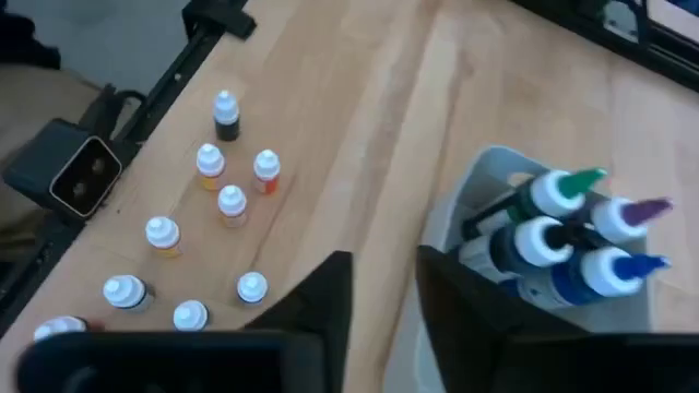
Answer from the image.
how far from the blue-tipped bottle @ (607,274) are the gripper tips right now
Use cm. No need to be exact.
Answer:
approx. 17 centimetres
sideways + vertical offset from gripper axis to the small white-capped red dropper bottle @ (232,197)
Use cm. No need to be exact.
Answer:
9 centimetres to the left / 2 centimetres down
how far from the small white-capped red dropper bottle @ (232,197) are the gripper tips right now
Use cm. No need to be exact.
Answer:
approx. 14 centimetres
